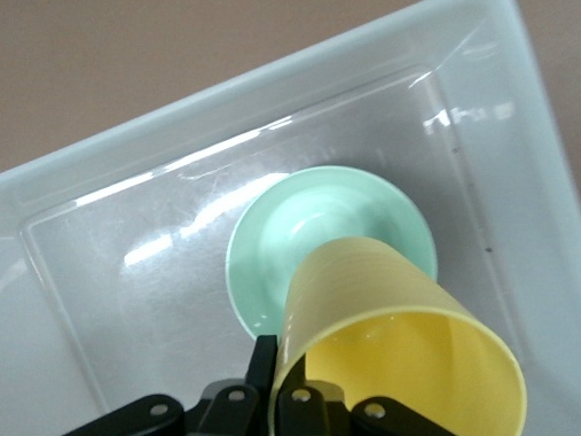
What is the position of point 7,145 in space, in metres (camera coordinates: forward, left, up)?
(0.306, 0.192, 0.049)

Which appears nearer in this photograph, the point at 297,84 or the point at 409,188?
the point at 297,84

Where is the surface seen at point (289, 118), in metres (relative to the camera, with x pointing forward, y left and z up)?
(0.289, 0.001, 0.065)

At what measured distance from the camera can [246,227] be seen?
0.28 meters

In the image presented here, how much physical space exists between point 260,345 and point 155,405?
0.155 ft

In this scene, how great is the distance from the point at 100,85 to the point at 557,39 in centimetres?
29.9

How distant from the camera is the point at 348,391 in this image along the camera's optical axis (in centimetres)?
21.0

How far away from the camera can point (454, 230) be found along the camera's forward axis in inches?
11.46

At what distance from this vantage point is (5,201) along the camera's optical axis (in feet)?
0.81

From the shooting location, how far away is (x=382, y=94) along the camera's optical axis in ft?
0.93

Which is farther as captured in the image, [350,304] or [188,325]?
[188,325]

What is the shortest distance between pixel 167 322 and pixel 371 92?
0.21m

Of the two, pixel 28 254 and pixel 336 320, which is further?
pixel 28 254

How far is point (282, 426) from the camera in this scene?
0.10 metres

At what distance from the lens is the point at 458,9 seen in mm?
191

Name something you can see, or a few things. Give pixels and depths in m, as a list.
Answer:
- bowl (281, 247): 0.300 m
- cup (406, 357): 0.212 m
- box (97, 275): 0.311 m

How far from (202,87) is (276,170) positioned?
73 mm

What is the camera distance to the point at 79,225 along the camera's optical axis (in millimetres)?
308
